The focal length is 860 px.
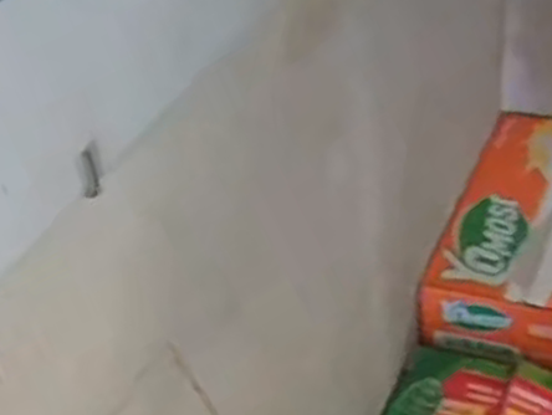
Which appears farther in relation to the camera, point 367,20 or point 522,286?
point 522,286

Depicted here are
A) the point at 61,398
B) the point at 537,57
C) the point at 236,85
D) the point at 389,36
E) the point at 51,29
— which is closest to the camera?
the point at 51,29

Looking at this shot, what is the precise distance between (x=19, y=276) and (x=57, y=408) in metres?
0.113

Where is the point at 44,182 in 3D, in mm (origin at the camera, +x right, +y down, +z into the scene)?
(-97, -11, 365)

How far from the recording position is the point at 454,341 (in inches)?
42.97

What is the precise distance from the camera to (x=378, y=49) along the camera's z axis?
2.671ft

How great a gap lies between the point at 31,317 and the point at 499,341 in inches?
31.39

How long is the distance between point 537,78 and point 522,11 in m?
0.120

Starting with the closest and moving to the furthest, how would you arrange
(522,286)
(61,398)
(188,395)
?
1. (61,398)
2. (188,395)
3. (522,286)

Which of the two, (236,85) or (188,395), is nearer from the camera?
(236,85)

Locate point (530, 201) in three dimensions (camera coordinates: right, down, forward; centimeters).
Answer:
(36.0, -0.8, 121.6)

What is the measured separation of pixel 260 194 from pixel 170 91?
0.526 feet

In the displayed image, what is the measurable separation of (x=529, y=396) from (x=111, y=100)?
794 mm

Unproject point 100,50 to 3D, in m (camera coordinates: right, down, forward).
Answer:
(-0.079, -0.071, 0.389)

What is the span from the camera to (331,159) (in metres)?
0.737

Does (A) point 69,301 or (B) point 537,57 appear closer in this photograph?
(A) point 69,301

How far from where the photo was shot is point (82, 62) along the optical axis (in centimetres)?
37.9

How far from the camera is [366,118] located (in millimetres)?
801

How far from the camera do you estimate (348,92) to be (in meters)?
0.751

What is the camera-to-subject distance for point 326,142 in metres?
0.720

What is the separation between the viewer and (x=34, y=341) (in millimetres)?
419

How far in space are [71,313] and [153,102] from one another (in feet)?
0.375

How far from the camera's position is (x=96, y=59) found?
387 mm
